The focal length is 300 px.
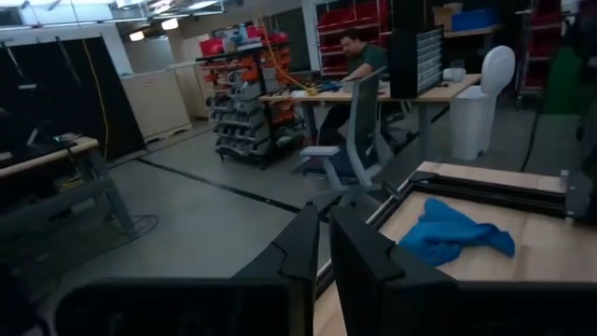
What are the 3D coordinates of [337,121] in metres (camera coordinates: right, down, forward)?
(0.308, -0.411, 2.532)

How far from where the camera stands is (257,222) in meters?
2.513

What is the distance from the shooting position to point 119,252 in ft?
7.867

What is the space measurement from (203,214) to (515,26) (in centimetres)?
417.4

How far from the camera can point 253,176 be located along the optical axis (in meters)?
3.406

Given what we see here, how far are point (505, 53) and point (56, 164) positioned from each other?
3.671 metres

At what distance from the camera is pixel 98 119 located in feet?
14.523

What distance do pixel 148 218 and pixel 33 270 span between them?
89.0cm

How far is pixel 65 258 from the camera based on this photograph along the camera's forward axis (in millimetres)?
2424

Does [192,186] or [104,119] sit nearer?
[192,186]

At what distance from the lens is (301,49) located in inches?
223.93

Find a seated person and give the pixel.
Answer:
[359,56]

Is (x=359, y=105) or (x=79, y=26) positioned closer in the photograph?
(x=359, y=105)

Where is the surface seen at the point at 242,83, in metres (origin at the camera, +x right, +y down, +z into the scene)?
(-0.631, -0.943, 3.260)

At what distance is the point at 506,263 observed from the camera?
0.522 meters

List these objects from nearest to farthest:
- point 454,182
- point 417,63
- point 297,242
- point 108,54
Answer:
point 297,242
point 454,182
point 417,63
point 108,54

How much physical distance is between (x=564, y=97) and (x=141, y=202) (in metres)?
4.748

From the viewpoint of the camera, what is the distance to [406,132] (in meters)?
3.417
